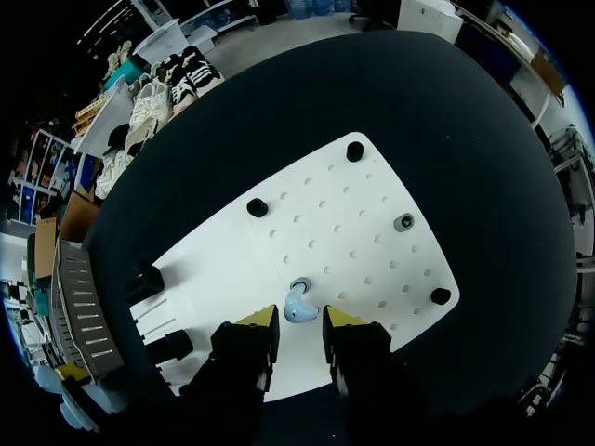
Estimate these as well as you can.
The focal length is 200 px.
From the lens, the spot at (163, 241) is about 16.0 cm away.
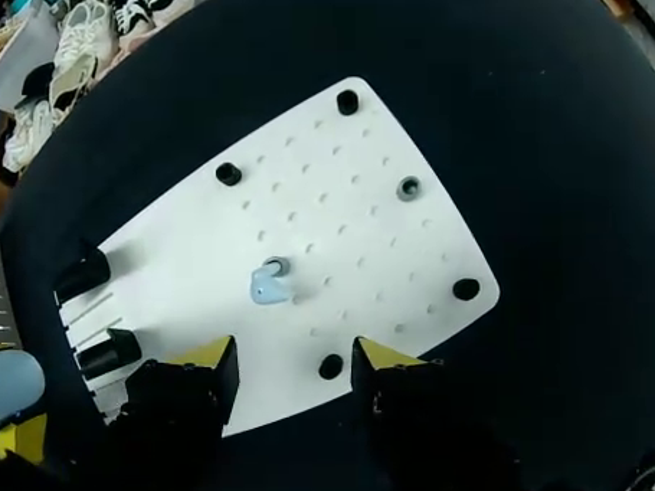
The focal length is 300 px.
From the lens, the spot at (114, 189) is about 19.1 cm away.
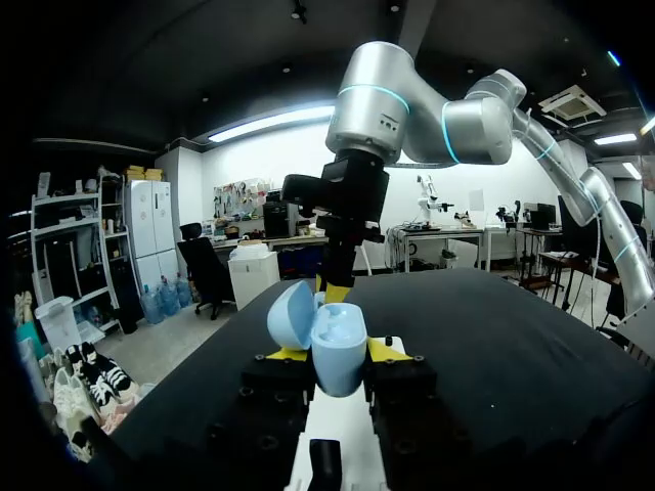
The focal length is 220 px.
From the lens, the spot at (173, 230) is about 263.5 cm away.
